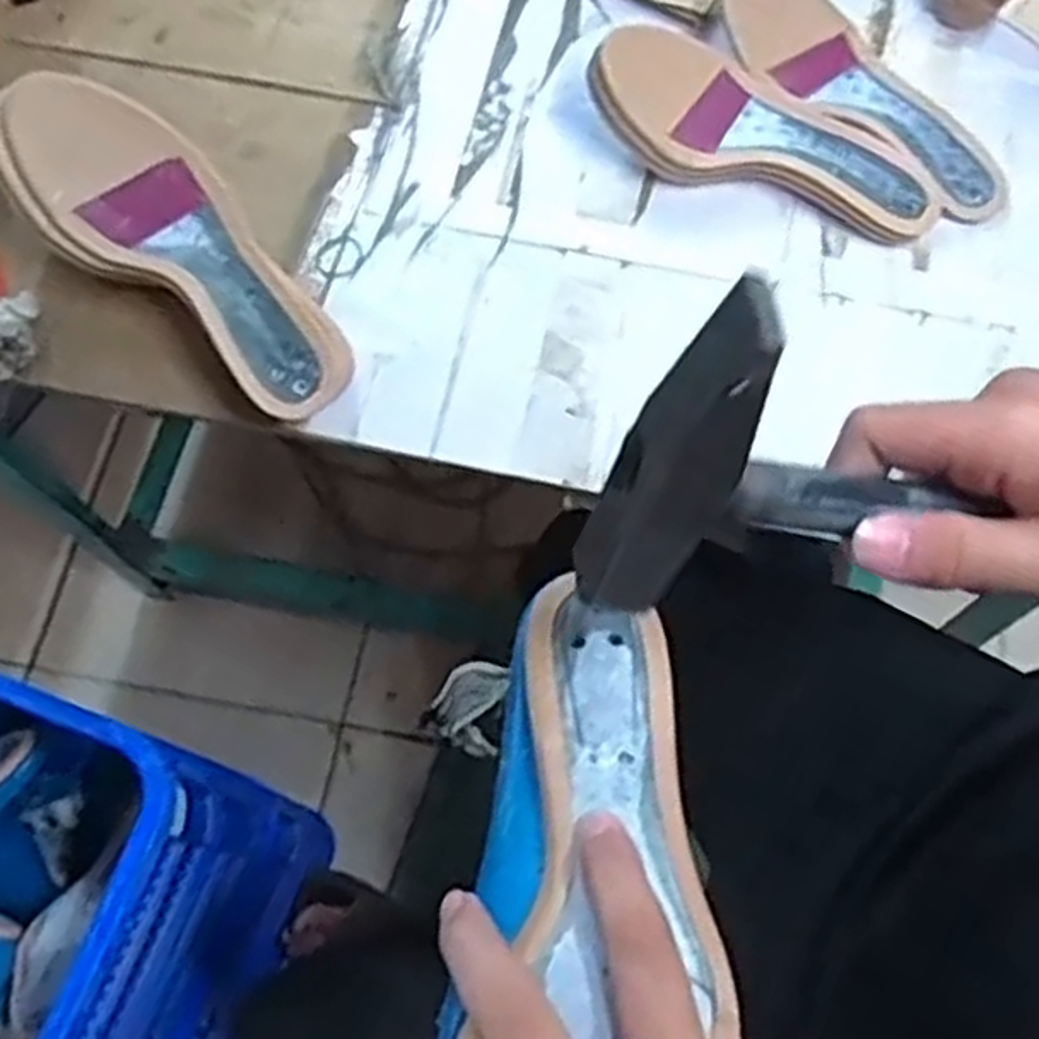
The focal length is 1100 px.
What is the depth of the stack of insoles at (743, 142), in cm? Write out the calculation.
Edge pixels: (591, 60), (925, 235)
Real span ≈ 24.2 cm
Span in the image = √((925 − 591)² + (235 − 60)²) = 377 px
Depth = focal length × real span ÷ span in the image = 1100 × 24.2 ÷ 377 = 70.6 cm
